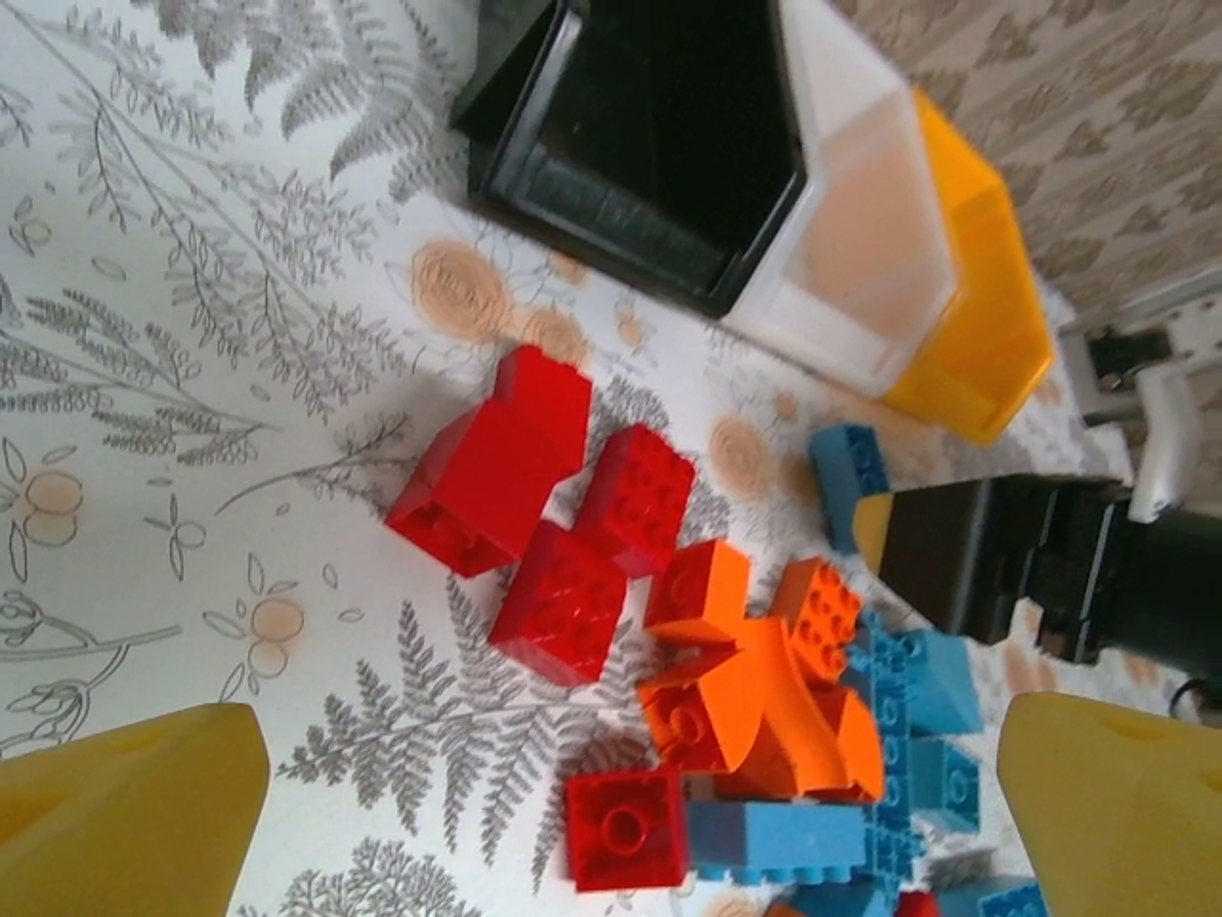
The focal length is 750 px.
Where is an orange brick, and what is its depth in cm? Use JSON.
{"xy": [697, 600], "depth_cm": 25.7}
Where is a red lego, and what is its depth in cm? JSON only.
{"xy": [625, 816], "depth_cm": 22.5}
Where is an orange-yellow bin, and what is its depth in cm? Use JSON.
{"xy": [986, 354], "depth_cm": 47.9}
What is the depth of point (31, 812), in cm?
7.2
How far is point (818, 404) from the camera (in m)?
0.402
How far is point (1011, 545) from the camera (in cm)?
26.7
